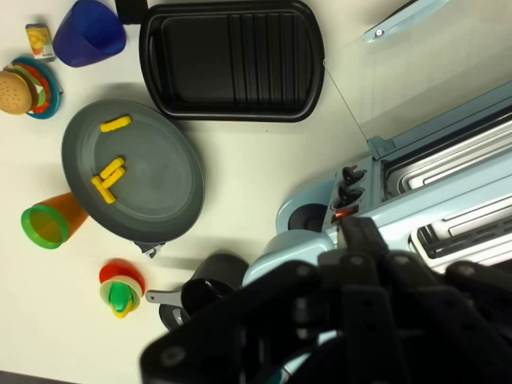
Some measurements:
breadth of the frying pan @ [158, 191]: 25cm
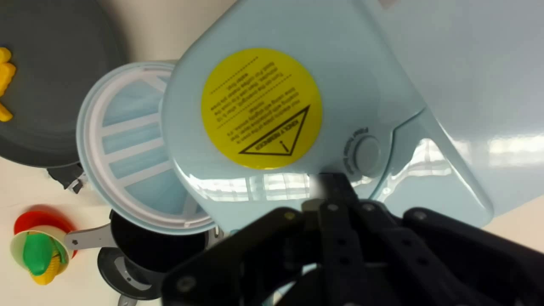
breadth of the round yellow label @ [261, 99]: 6cm
